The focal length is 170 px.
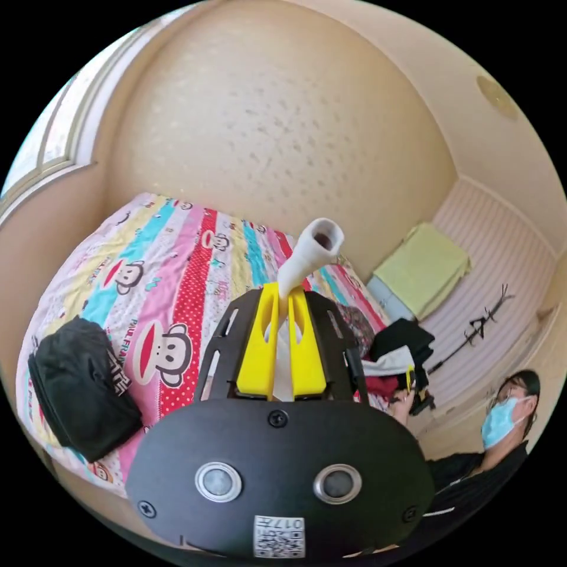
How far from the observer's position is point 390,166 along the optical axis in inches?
44.45

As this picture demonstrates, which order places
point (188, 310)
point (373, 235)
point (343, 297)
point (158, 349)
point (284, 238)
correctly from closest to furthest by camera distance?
1. point (158, 349)
2. point (188, 310)
3. point (343, 297)
4. point (284, 238)
5. point (373, 235)

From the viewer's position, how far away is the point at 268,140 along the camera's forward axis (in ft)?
2.872

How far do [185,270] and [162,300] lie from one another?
18.1 cm

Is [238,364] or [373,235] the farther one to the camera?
[373,235]

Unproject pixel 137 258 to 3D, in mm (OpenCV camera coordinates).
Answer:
(-606, -130, 516)

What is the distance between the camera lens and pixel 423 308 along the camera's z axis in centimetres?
146.0

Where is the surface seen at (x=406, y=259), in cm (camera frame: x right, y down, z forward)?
(149.0, -37.8, 173.5)

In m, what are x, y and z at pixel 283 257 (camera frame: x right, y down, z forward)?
(-0.012, -0.219, 1.119)

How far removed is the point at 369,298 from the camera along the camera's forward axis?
132.0 cm

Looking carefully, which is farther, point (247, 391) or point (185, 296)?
point (185, 296)

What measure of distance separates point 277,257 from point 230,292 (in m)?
0.528

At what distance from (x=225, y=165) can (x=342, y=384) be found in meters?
1.330

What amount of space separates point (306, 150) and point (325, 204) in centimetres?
49.1

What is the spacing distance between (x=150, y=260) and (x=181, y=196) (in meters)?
0.738

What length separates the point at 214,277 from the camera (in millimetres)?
661

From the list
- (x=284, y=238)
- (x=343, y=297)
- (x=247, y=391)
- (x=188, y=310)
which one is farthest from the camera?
(x=284, y=238)

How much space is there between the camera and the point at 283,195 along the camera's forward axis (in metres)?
1.200

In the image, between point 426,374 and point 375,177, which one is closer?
point 426,374

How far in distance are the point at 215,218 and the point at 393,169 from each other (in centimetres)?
166.3

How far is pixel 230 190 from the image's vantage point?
1.065 meters

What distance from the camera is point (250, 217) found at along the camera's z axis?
125.1 centimetres

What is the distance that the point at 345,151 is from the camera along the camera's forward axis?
1.014 metres
